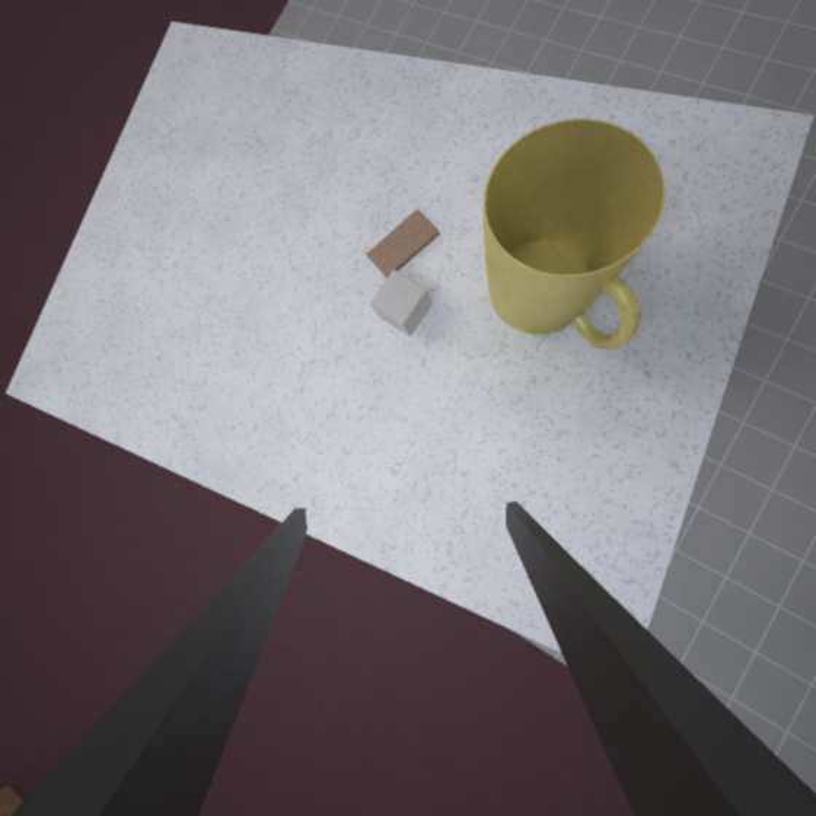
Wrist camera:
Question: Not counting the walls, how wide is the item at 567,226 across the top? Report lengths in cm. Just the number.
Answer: 8.6

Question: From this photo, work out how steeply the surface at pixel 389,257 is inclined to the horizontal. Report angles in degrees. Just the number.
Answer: 0

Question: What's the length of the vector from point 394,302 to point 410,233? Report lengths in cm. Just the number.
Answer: 7.4

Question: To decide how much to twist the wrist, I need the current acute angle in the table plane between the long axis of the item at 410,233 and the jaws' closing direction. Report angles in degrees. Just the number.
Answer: 38

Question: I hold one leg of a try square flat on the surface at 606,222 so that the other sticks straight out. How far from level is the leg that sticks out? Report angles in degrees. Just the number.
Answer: 3

